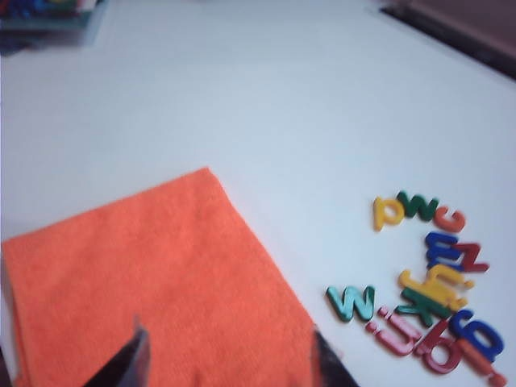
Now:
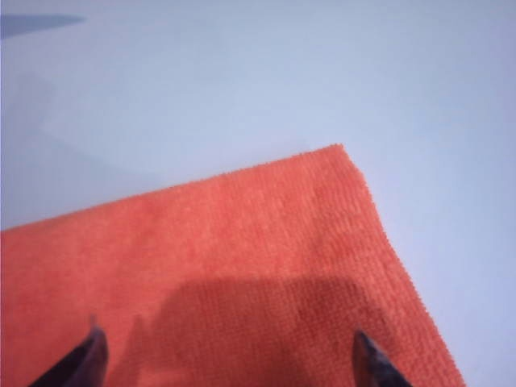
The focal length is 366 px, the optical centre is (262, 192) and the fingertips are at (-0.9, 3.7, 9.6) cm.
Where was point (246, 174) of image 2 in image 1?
[155, 190]
